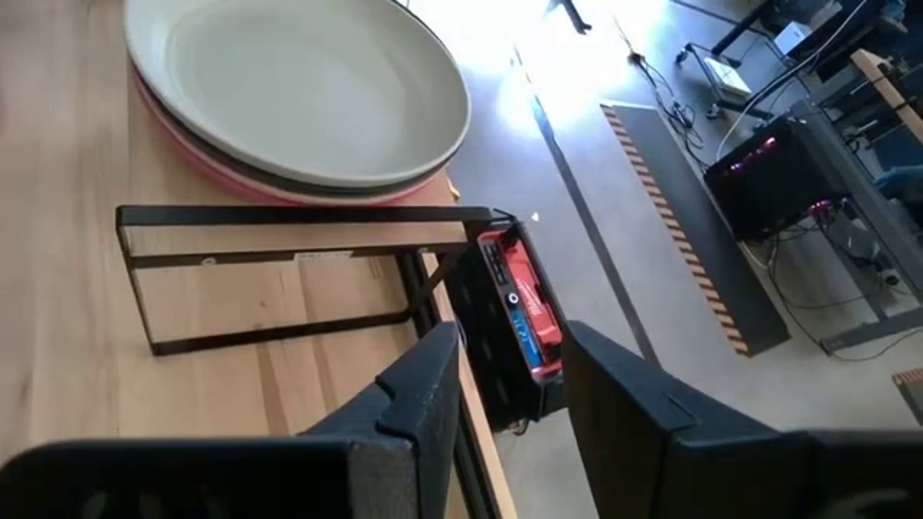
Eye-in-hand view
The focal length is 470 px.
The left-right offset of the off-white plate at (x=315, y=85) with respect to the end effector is 11.0 centimeters left.
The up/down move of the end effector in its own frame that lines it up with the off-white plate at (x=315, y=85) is 5.5 centimeters up.
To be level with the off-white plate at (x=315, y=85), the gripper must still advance 22.1 centimeters.
